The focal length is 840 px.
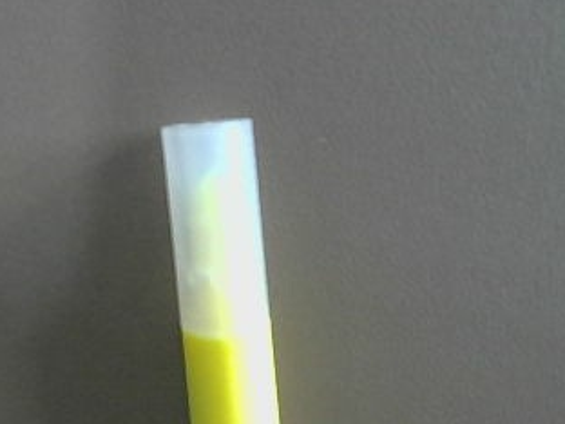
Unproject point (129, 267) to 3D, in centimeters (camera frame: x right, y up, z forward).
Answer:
(-2.8, -1.0, 15.2)

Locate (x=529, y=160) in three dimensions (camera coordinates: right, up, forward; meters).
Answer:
(0.044, 0.010, 0.159)

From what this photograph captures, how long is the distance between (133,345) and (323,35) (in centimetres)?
6.6

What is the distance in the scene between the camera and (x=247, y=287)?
144 millimetres

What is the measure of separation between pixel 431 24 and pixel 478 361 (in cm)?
6.2

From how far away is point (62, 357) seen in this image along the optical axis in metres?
0.152

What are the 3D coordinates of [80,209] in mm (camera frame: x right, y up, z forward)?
(-37, 0, 149)

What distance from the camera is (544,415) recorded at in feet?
0.544

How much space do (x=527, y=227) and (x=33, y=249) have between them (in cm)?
9.0

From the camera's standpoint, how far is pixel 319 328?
15.8 centimetres

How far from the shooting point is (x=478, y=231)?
0.524 ft

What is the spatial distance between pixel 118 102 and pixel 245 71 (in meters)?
0.023

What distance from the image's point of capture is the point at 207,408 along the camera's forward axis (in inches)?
5.67

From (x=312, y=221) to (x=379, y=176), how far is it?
0.58 inches

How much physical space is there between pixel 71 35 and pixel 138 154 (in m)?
0.025

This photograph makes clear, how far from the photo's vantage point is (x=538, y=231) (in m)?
0.161

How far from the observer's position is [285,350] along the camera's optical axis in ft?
0.517

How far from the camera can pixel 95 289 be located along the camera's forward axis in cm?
15.1
